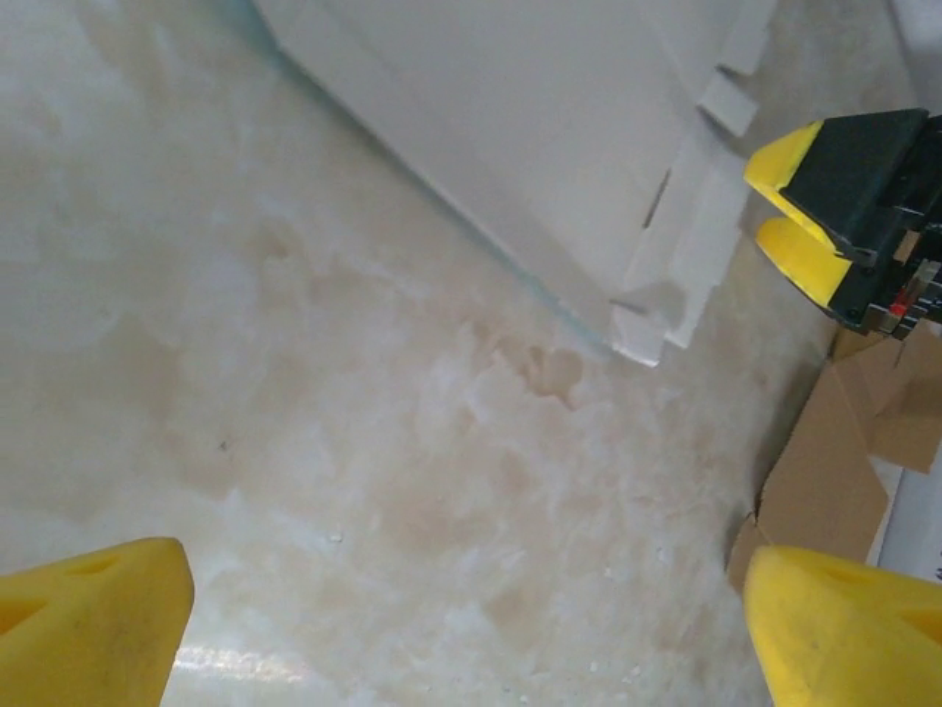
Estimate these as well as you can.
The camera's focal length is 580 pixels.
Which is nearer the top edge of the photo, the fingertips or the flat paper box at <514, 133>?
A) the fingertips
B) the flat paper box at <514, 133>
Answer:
B
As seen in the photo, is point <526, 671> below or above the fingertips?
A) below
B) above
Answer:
A
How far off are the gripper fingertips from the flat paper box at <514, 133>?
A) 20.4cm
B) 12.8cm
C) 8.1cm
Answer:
A
